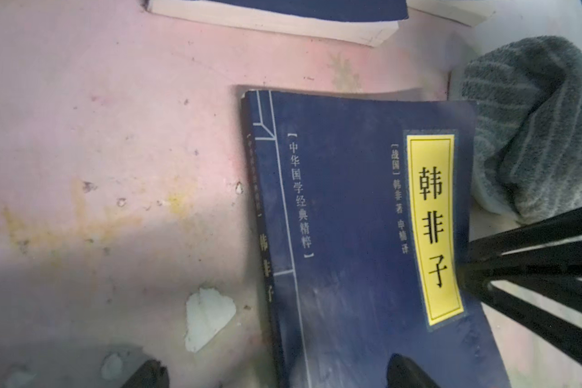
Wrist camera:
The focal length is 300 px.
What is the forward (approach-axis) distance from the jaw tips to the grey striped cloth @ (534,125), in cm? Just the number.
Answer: 13.1
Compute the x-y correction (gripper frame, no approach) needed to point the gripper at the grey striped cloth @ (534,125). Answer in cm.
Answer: right: 16.8, then up: 3.4
